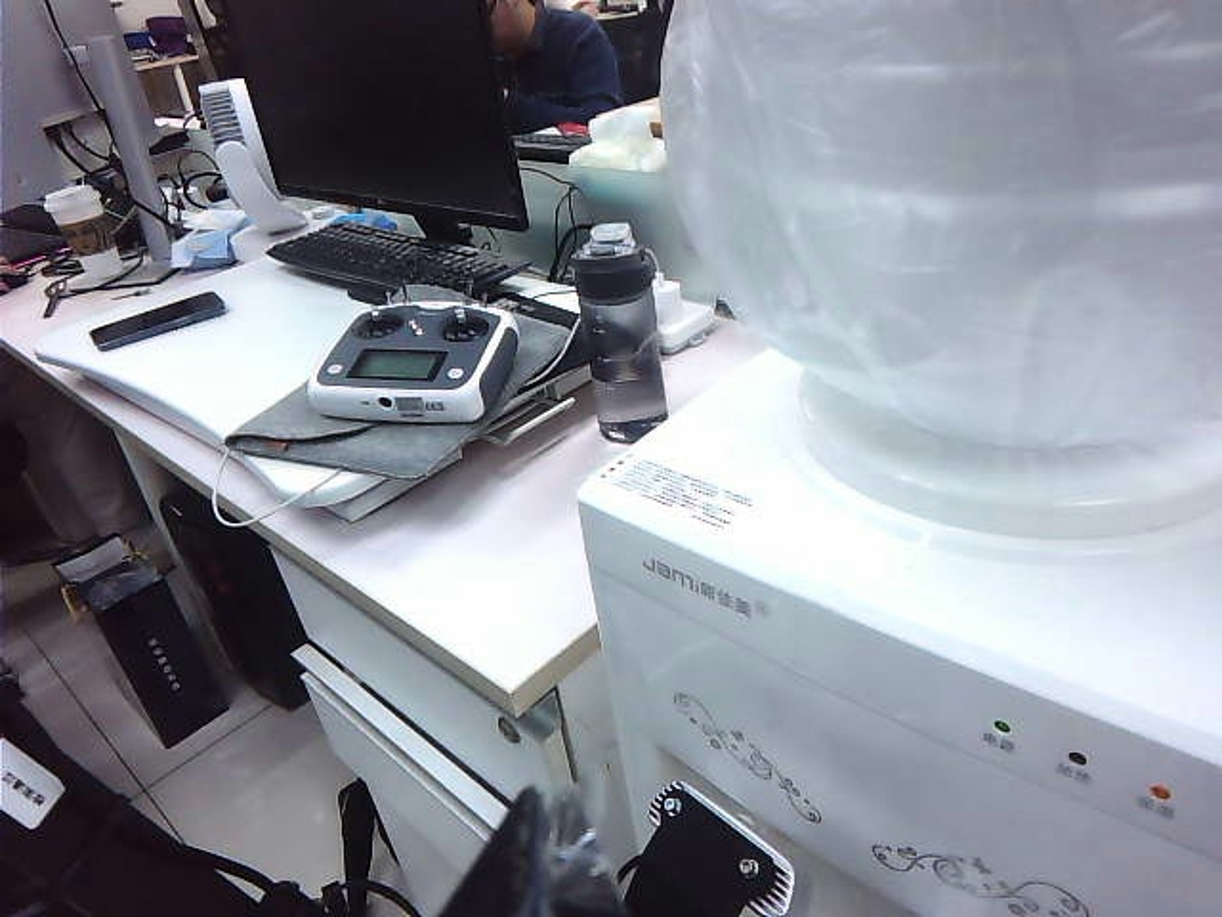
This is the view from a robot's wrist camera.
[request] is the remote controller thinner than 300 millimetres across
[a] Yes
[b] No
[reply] [a]
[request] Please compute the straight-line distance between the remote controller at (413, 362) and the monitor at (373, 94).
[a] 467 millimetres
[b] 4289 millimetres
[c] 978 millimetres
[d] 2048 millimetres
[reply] [a]
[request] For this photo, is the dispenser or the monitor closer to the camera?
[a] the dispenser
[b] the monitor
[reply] [a]
